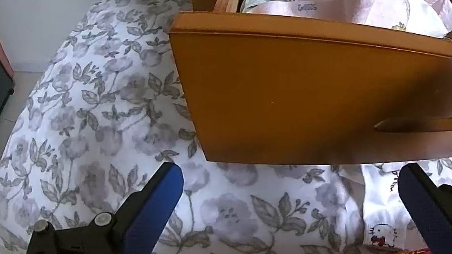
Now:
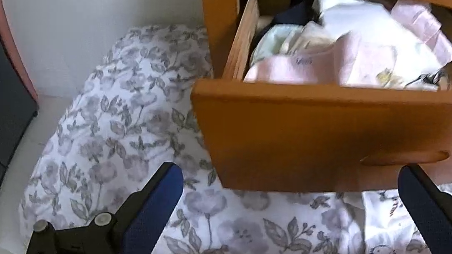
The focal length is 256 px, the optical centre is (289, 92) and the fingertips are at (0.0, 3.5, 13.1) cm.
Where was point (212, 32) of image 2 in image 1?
out of view
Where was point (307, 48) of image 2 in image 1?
out of view
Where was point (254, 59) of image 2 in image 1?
[245, 7]
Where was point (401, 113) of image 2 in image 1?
[421, 66]
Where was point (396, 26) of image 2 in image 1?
out of view
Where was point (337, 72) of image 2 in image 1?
[349, 18]
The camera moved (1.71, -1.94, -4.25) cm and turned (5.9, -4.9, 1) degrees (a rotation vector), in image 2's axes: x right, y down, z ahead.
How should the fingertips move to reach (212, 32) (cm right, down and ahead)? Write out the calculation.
In image 1: out of view, so can't triangulate
Estimated depth ≈ 34.3 cm
Right of the camera ≈ -10.9 cm
Down from the camera ≈ -8.4 cm
From the fingertips = (right, down, depth) - fingertips = (-10.9, -8.4, 34.3) - (0.0, 3.5, 13.1) = (-10.9, -11.9, 21.2) cm
Between the fingers? no
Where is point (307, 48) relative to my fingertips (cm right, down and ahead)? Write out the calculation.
In image 1: out of view, so can't triangulate
Estimated depth ≈ 26.3 cm
Right of the camera = (x - centre x) * depth / focal length = (307 - 289) * 26.3 / 256 = 1.8 cm
Down from the camera = (y - centre y) * depth / focal length = (48 - 92) * 26.3 / 256 = -4.5 cm
From the fingertips = (right, down, depth) - fingertips = (1.8, -4.5, 26.3) - (0.0, 3.5, 13.1) = (1.8, -8.0, 13.2) cm
Between the fingers? no
